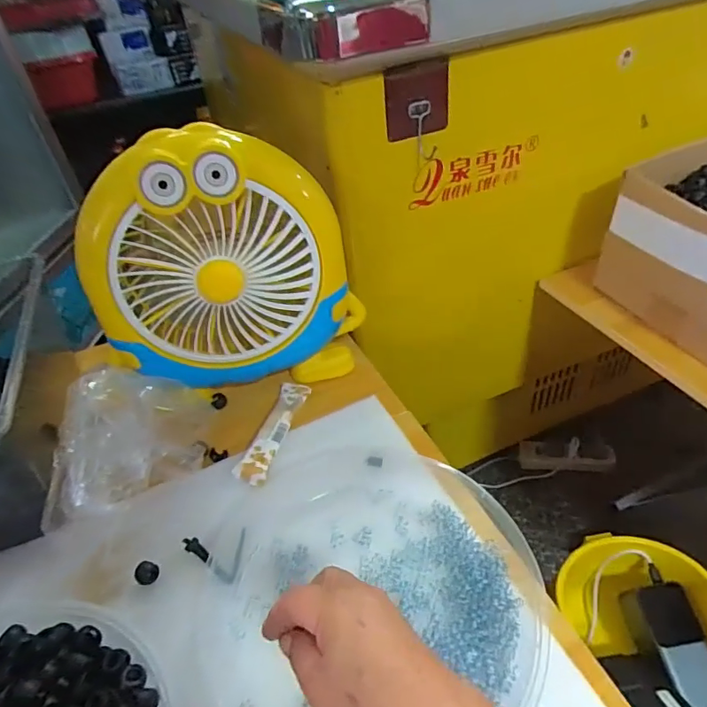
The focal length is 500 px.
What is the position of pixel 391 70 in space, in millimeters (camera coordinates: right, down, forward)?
(36, -271, 481)

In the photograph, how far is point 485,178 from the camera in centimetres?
58.7

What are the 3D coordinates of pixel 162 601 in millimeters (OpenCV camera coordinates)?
(-149, 193, 392)

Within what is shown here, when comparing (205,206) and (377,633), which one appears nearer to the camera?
(377,633)

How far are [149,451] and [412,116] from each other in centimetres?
41.0

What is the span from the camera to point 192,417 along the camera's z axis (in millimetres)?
511

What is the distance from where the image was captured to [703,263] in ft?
1.602

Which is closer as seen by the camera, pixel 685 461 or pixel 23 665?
pixel 23 665

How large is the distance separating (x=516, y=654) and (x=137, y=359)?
1.431 feet

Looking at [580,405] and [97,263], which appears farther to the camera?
[580,405]

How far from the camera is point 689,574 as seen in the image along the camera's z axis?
1.729ft

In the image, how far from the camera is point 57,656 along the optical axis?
345 mm

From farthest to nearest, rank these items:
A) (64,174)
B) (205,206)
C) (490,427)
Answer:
(64,174) → (490,427) → (205,206)

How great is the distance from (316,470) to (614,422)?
2.763ft

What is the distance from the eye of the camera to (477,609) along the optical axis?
1.178 ft

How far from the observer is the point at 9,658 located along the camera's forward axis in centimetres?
34.4

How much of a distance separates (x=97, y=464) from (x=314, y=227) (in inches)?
11.39

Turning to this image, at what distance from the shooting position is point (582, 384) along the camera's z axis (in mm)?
1079

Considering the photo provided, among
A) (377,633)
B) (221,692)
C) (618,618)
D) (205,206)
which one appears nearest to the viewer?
(377,633)

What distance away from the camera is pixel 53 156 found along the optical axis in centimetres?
224.2

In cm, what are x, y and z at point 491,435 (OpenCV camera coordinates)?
(27.8, 16.5, 101.5)

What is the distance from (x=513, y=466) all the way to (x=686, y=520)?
390 millimetres

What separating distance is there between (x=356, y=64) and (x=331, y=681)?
18.90 inches
